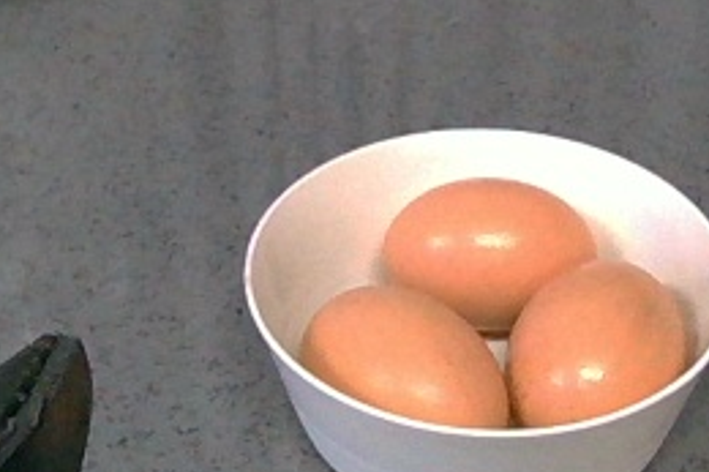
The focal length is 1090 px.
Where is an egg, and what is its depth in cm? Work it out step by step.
Pixel: (601, 339)
Edge pixels: (509, 368), (680, 311)
Size in pixels = sqrt((680 - 509)^2 + (368 - 311)^2) = 180 px
True size: about 4.4 cm
Depth = focal length * true size / size in pixels = 1090 * 4.4 / 180 = 26.6 cm
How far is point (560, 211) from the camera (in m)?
0.293
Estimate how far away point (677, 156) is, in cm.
39.7
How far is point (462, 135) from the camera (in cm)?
31.3
